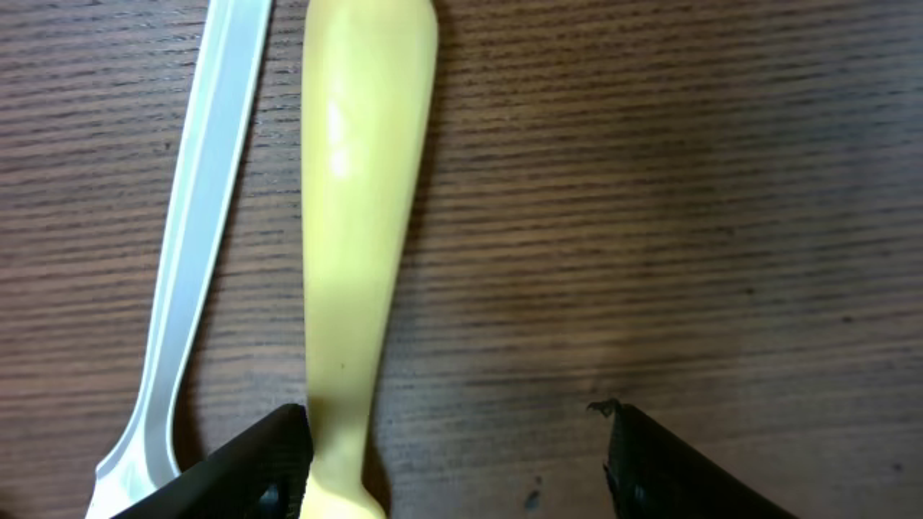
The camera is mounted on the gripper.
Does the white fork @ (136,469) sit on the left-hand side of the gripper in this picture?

yes

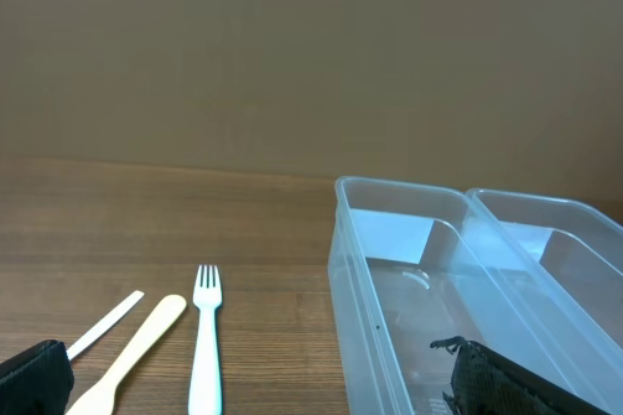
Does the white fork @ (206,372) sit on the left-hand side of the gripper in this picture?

yes

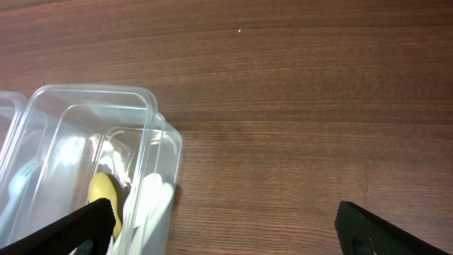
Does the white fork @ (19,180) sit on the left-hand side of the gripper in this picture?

yes

